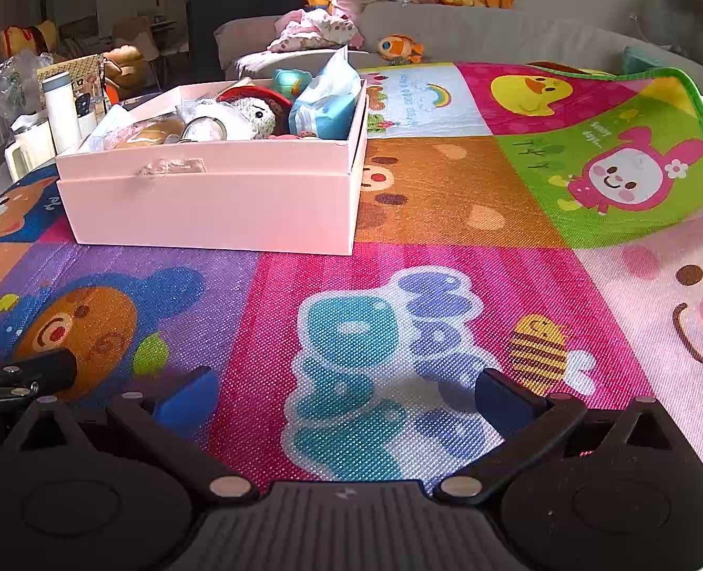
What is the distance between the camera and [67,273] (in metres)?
0.206

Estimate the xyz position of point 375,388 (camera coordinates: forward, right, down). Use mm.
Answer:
(153, 10, 41)

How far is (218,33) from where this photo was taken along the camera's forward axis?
178.3 centimetres

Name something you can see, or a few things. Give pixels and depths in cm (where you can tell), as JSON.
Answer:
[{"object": "blue tissue pack", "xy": [327, 100], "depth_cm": 25.2}, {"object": "knitted doll", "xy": [256, 110]}]

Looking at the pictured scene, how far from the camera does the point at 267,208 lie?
20.3 cm

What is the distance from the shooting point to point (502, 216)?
263mm

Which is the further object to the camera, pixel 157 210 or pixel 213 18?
pixel 213 18

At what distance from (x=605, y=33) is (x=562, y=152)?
0.824 meters

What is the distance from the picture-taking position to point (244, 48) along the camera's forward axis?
1.789 metres

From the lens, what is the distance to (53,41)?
161.8 centimetres

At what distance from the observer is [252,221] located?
0.209 metres

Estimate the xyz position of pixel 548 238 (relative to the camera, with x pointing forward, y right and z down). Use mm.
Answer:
(240, 133, -31)

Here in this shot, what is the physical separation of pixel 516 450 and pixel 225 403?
0.377 feet

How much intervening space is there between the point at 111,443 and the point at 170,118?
0.728ft

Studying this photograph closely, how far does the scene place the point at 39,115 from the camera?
588 mm

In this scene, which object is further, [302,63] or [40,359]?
[302,63]

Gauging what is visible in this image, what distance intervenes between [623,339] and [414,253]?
130 mm

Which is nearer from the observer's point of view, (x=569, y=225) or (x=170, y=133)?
(x=170, y=133)
